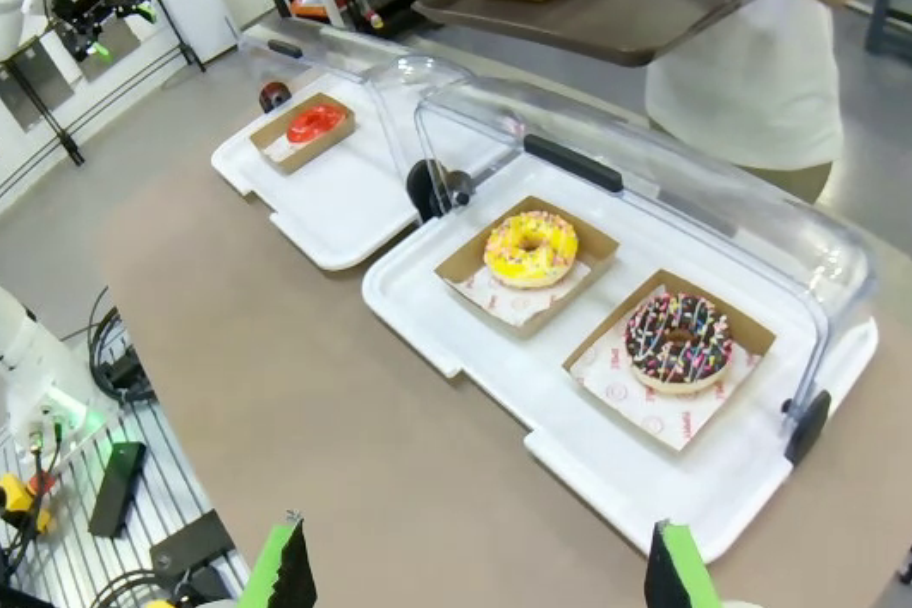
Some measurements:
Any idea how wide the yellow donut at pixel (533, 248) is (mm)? 92 millimeters
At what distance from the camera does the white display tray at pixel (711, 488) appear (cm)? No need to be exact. 45 centimeters
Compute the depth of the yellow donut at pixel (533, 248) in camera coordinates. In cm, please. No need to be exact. 63 centimeters
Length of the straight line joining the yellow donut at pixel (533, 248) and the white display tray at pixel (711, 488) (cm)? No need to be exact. 30 centimeters
